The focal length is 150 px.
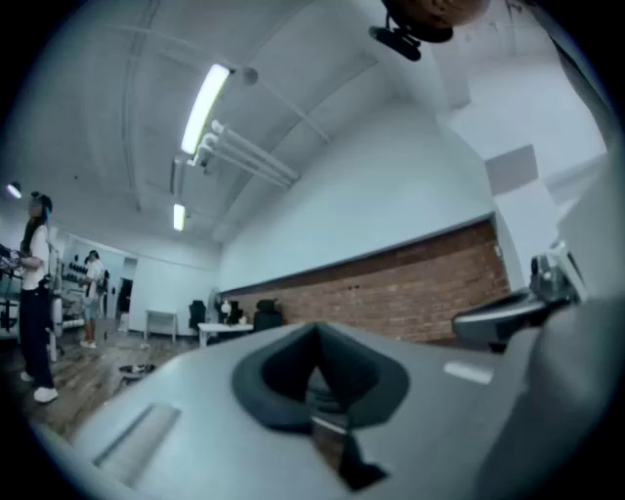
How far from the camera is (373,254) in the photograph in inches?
42.27

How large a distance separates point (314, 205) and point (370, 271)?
91.0cm

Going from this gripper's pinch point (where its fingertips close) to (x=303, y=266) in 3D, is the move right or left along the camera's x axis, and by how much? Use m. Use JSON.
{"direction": "left", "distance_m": 0.120}

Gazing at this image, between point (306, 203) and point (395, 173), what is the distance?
1001 millimetres

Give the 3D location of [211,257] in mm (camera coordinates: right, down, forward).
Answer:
(-3188, 212, 4003)

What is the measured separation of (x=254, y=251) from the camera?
2.381 metres

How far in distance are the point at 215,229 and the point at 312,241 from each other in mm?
3503

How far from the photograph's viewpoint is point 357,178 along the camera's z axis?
1.228 meters

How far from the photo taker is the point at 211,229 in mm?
3595

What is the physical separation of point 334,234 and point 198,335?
4.451 metres

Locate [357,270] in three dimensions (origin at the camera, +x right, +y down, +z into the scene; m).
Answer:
(0.364, 0.172, 1.191)

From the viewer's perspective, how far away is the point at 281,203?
6.886 feet

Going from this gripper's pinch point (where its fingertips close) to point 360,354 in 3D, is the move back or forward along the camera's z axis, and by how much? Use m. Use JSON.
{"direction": "back", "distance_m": 0.049}

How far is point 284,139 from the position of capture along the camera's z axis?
5.423 ft

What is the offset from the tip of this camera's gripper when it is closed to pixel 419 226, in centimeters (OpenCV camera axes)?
(65.6, -20.8, 69.6)

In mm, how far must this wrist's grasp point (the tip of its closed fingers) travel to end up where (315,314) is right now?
1394

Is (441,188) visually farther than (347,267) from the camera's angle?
No

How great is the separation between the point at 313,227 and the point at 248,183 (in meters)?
1.642

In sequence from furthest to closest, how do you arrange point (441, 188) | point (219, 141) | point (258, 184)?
point (258, 184)
point (219, 141)
point (441, 188)

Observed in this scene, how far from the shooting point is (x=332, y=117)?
1451 mm

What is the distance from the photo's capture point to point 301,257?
4.965 ft

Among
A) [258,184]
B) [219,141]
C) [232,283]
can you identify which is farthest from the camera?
[232,283]

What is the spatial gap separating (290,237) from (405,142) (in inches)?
59.52

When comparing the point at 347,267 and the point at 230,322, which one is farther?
the point at 230,322

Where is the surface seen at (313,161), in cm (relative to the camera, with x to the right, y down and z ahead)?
(-0.5, -119.6, 179.2)

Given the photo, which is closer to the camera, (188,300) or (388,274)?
(388,274)

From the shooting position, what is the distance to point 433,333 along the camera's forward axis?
2.287ft
